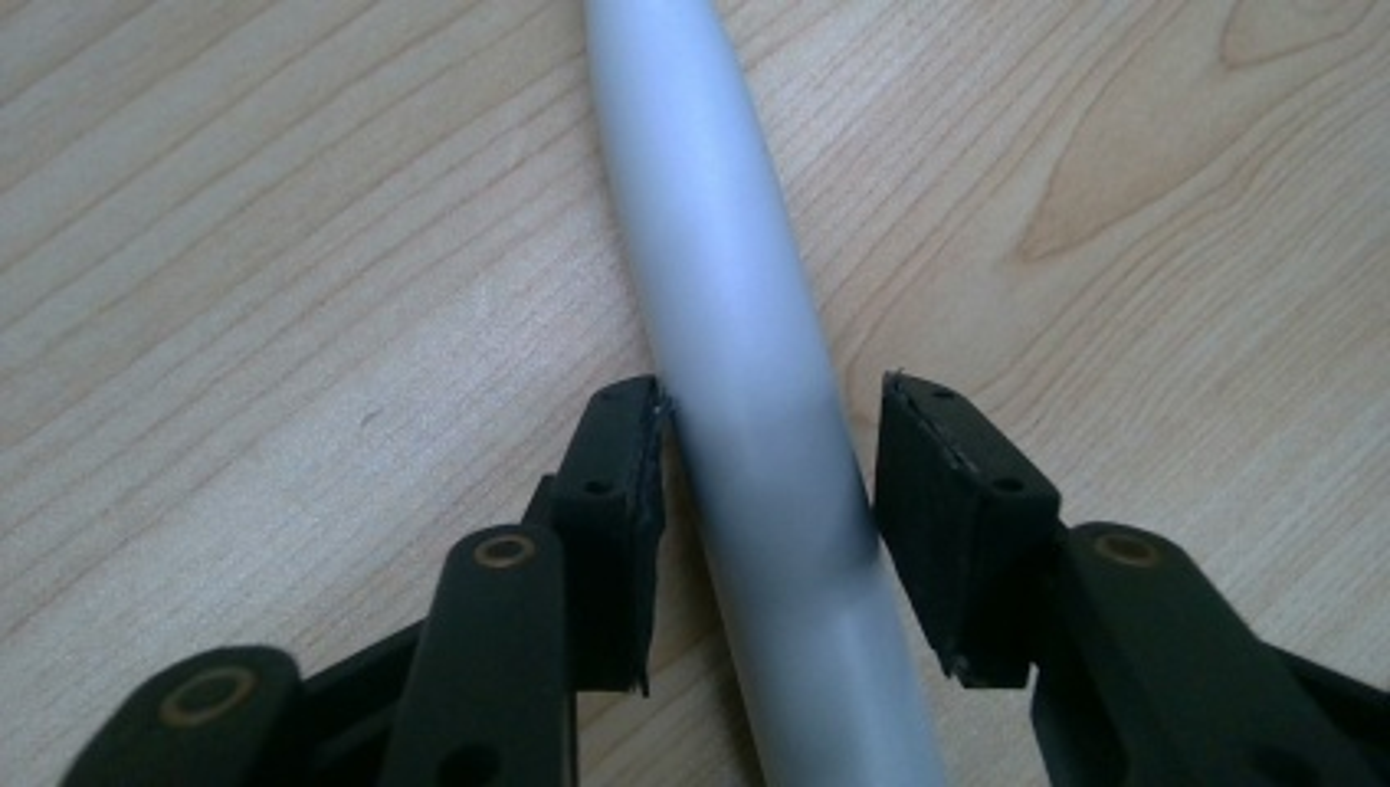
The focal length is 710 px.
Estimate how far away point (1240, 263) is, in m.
0.129
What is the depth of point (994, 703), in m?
0.118
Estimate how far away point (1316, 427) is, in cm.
12.8
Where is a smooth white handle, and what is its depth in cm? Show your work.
Pixel: (827, 677)
Edge pixels: (677, 415), (832, 373)
Size in the image = sqrt((832 - 677)**2 + (415 - 373)**2) = 161 px
Physical size ~ 2.1 cm
Distance from the camera = focal length * physical size / size in the image = 710 * 2.1 / 161 = 9.3 cm
